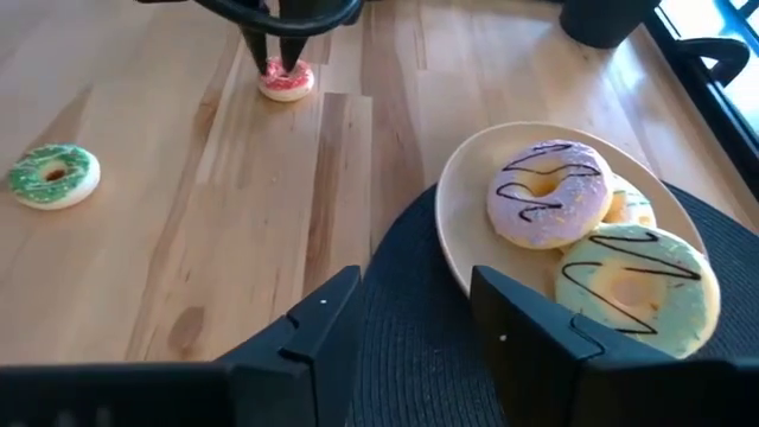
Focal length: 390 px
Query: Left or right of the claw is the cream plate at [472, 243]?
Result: Right, judging by the image.
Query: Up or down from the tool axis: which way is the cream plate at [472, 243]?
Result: It's down.
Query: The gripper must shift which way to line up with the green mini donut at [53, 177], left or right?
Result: I'd say left.
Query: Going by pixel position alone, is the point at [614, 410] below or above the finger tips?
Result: In the shot, the point at [614, 410] is below the finger tips.
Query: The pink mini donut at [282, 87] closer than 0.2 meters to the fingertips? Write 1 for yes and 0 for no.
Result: 0
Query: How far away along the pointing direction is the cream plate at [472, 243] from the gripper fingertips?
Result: That'd be 15.8 centimeters.
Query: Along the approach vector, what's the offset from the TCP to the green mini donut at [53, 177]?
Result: 15.6 centimeters.
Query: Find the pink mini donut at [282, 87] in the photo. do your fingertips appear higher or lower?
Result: The fingertips are lower in the photo.
